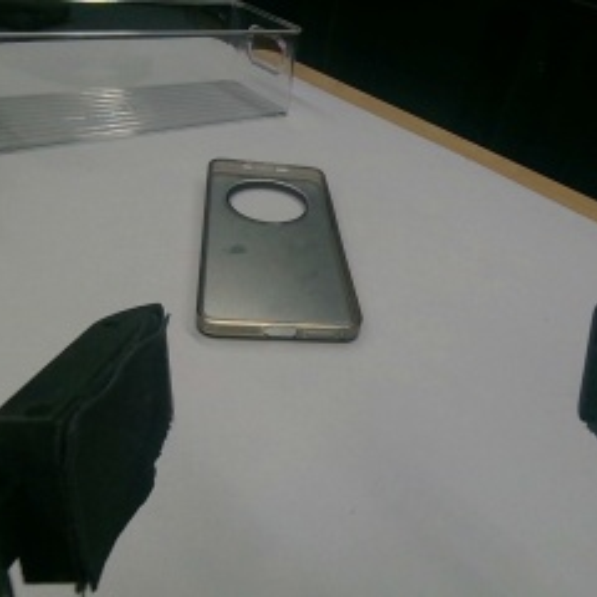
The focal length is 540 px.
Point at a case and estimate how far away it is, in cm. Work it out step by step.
Location: (279, 249)
Edge pixels: (201, 248), (343, 253)
Size in pixels = √((343 − 201)² + (253 − 248)²) = 142 px
Real size ≈ 8.0 cm
Distance = focal length × real size ÷ size in pixels = 540 × 8.0 ÷ 142 = 30.4 cm
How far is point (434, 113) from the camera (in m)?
1.611
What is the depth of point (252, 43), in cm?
43.1
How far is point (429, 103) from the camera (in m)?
1.605
